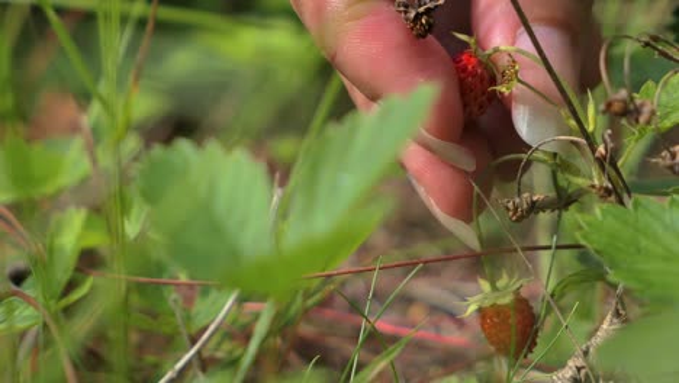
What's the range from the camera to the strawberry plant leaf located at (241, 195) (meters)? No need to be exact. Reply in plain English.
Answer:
The strawberry plant leaf located at (241, 195) is at a depth of 0.16 meters.
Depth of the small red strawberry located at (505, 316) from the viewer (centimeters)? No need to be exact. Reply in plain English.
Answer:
The z-distance from the camera to the small red strawberry located at (505, 316) is 22 centimeters.
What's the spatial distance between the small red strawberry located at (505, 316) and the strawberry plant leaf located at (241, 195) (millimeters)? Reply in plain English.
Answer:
Taking depth into account, the small red strawberry located at (505, 316) and the strawberry plant leaf located at (241, 195) are 66 millimeters apart.
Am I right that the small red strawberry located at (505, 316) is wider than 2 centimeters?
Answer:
No
